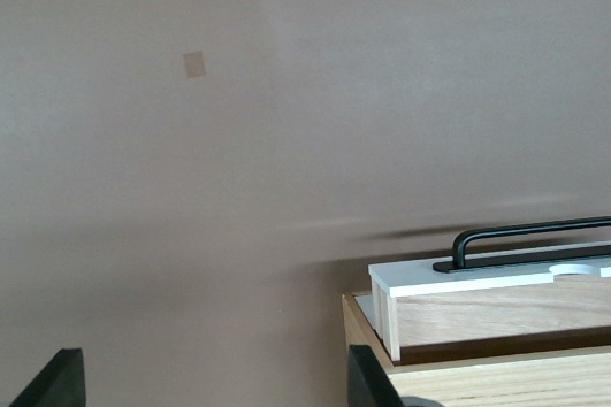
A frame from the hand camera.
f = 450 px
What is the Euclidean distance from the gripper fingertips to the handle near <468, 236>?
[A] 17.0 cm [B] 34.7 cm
B

